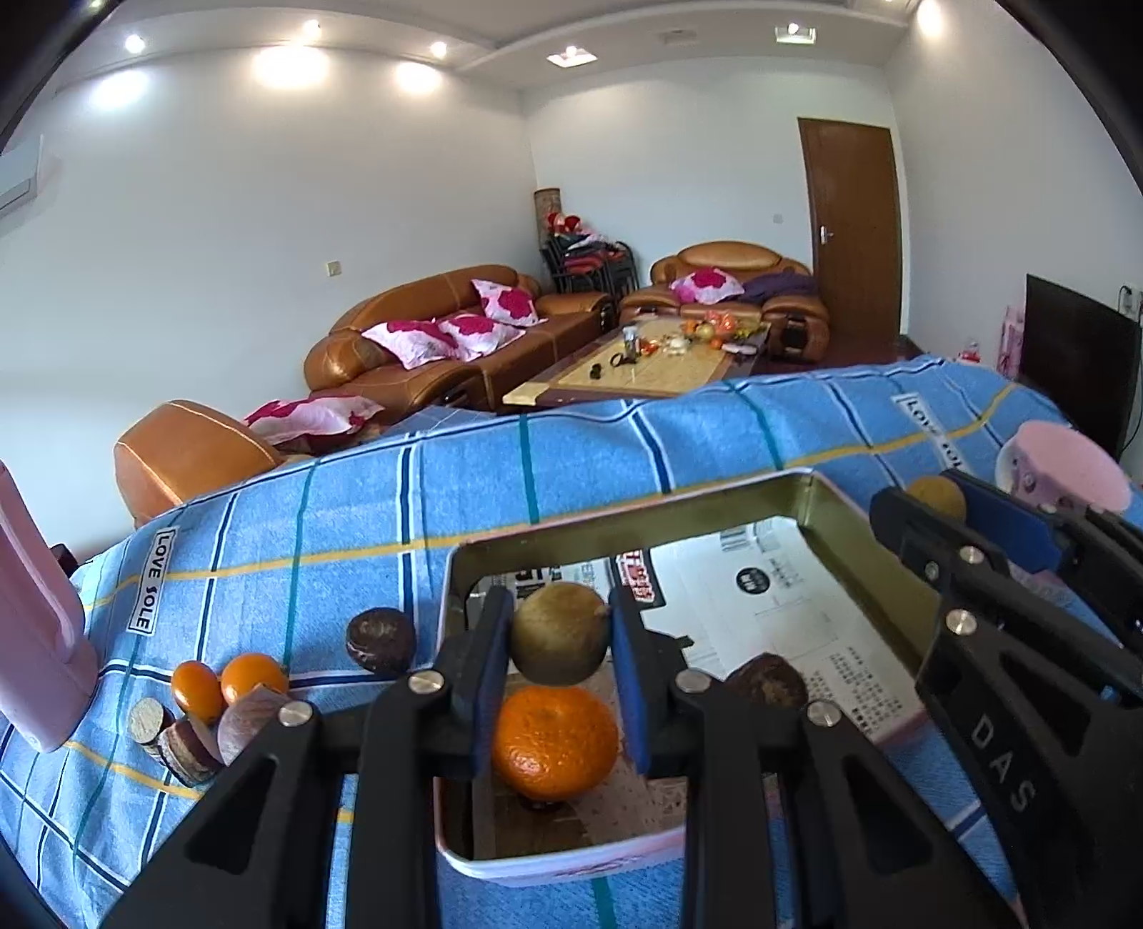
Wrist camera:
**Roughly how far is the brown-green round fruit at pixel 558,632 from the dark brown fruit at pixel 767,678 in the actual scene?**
about 9.2 cm

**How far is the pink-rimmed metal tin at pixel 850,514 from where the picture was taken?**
about 18.3 cm

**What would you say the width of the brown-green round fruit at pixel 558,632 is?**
about 2.4 cm

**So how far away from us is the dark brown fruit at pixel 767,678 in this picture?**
about 13.7 cm

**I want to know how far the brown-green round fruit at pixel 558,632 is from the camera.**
about 10.1 cm

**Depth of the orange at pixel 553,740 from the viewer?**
about 12.6 cm

